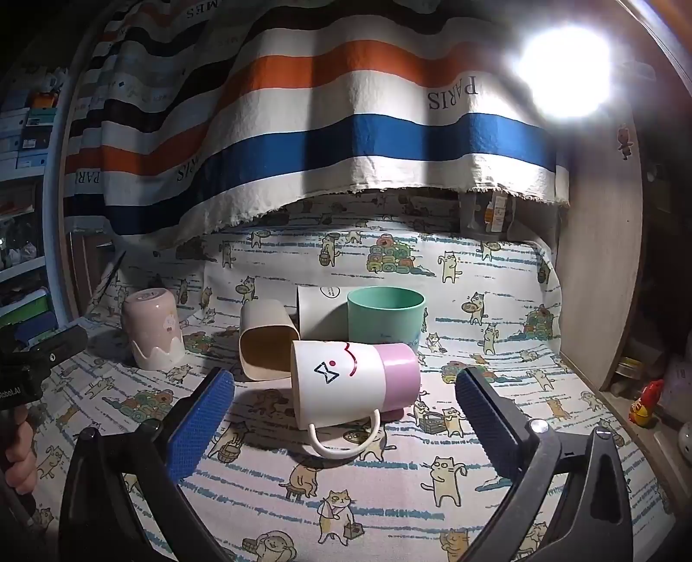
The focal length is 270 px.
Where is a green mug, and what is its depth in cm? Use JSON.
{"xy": [383, 314], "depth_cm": 27.1}
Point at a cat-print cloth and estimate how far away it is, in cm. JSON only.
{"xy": [421, 492], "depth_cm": 14.9}
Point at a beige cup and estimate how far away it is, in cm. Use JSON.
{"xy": [150, 313], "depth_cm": 25.8}
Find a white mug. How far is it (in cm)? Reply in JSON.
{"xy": [340, 381], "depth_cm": 19.3}
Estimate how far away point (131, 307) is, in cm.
24.8
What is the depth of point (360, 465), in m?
0.177
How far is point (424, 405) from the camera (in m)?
0.249
